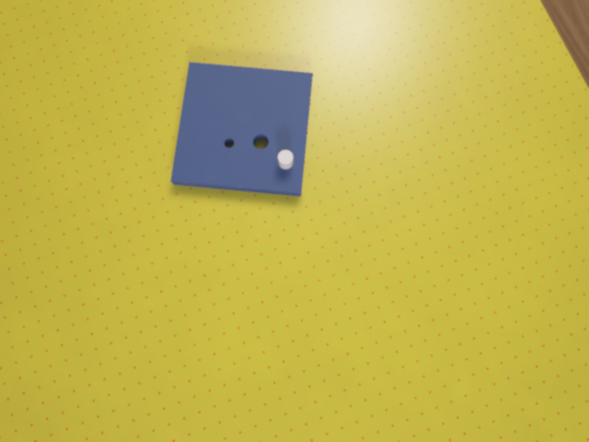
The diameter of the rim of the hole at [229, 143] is 0.3 inches.
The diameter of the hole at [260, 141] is 0.5 inches.
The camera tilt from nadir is 12 degrees.
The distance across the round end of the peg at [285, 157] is 0.4 inches.
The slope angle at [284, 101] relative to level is 0 degrees.
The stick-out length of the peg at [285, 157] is 0.5 inches.
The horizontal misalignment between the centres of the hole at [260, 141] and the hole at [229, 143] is 0.9 inches.
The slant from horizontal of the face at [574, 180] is 0 degrees.
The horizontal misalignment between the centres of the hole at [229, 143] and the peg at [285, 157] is 1.8 inches.
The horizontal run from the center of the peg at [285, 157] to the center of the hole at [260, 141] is 1.0 inches.
